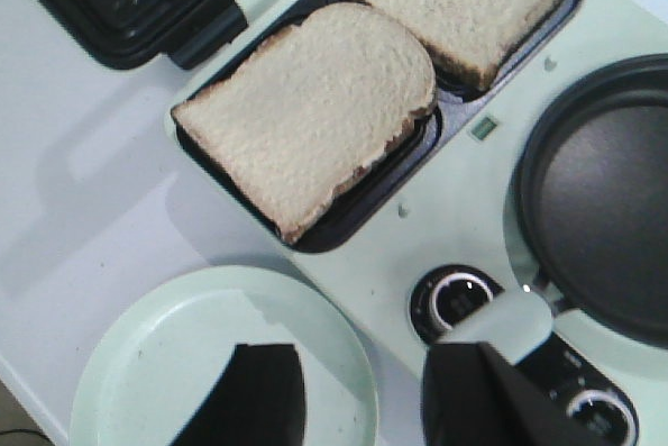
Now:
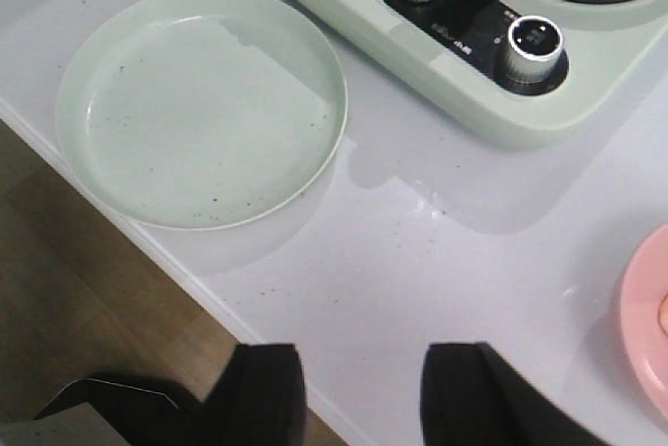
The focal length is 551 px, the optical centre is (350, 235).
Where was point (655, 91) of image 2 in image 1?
out of view
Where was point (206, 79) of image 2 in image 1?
hidden
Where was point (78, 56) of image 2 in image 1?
[94, 359]
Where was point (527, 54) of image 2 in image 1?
out of view
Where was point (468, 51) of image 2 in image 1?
hidden
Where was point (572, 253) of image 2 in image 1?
out of view
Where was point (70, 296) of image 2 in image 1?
hidden
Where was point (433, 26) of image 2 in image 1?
hidden
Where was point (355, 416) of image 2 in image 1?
out of view
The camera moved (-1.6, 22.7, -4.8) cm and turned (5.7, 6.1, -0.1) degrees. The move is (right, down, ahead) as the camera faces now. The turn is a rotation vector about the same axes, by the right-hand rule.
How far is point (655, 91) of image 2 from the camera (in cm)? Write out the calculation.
In image 1: out of view, so can't triangulate
Depth ≈ 40.1 cm
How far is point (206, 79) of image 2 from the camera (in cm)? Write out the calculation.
In image 1: hidden, so can't triangulate
Depth ≈ 38.5 cm
